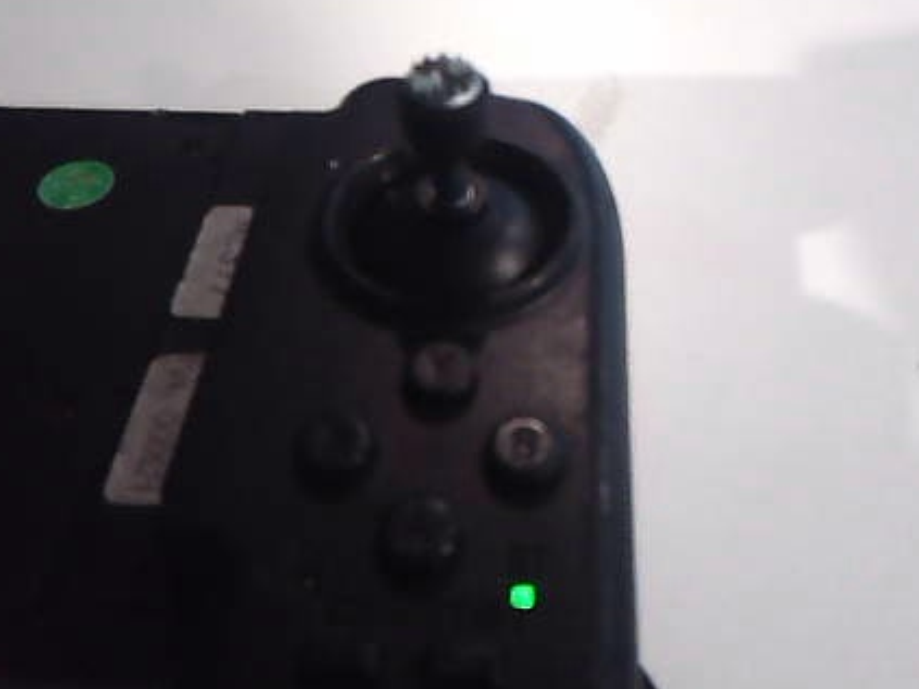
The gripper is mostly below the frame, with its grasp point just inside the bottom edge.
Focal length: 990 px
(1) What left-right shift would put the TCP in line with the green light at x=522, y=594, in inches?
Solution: Right: 0.4in
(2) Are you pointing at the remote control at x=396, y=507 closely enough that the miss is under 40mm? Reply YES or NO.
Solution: YES
